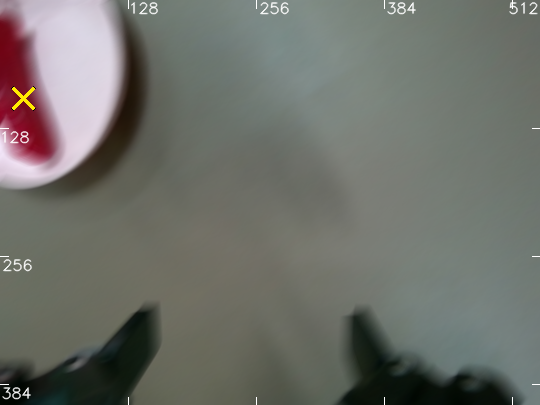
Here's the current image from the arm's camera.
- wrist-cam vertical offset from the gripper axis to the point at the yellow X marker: Up by 5.7 inches.
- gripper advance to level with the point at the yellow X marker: 5.1 inches.
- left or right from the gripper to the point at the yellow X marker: Left.
